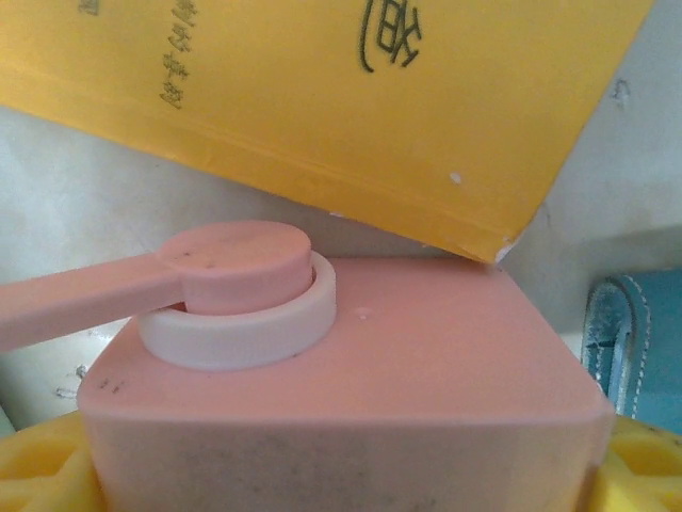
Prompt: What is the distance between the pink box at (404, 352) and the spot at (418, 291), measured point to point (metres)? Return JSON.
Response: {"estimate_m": 0.021}

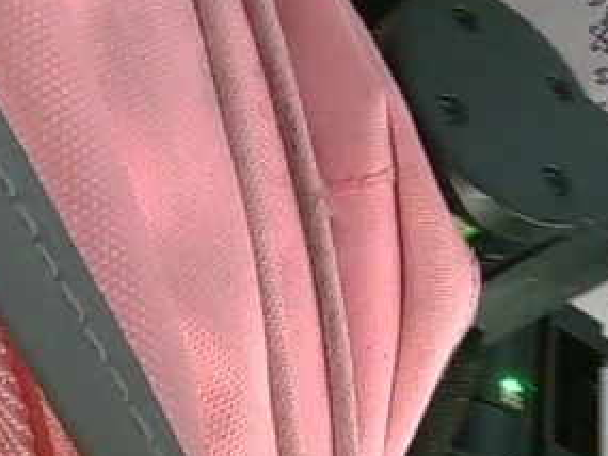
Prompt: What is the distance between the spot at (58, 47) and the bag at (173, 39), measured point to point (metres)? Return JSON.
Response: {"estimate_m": 0.028}

